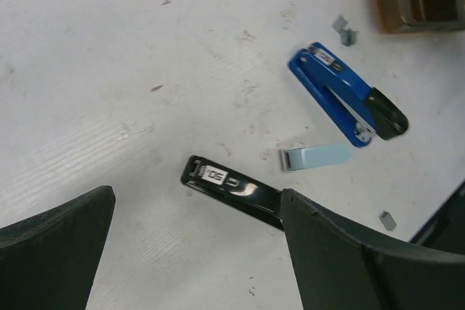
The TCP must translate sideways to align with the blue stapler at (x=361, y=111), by 17.9 cm to the right.
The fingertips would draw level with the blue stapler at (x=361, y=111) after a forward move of 16.6 cm.
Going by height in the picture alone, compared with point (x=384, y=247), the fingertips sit higher.
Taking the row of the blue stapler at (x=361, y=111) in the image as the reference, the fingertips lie below it.
